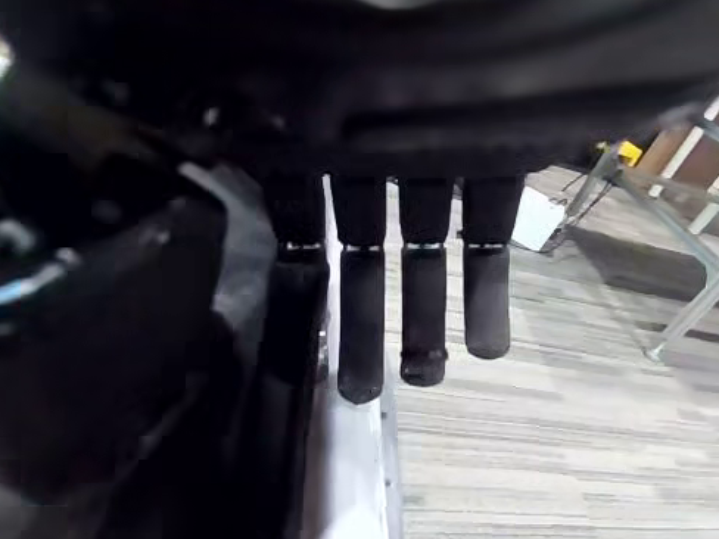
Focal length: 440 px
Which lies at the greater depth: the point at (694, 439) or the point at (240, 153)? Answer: The point at (694, 439)
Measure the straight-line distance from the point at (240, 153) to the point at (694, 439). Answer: 1317 mm
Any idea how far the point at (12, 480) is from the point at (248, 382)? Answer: 42 mm
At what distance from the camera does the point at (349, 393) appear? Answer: 103 mm
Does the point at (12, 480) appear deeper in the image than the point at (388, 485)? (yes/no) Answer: No
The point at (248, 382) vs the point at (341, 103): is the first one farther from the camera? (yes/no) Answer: Yes
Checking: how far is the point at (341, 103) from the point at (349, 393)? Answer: 69 mm
